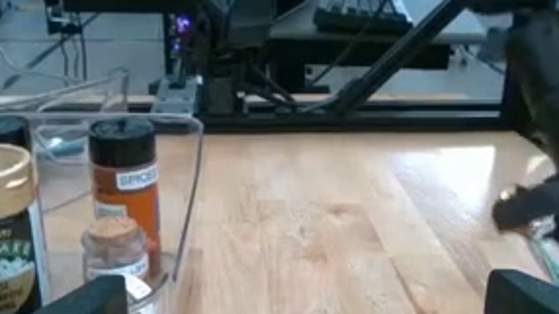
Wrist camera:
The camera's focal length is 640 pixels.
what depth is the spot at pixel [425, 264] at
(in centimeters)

47.3 centimetres from the camera.

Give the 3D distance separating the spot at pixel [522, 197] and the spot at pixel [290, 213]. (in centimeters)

It comes to 20.7 centimetres.

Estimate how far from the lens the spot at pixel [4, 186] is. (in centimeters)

Maybe 32.1 centimetres.

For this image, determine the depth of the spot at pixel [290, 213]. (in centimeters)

54.9 centimetres or so.

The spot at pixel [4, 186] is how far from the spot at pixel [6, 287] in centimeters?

Estimated: 5.6 centimetres.

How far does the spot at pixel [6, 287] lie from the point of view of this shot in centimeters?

I'd say 32.8 centimetres.

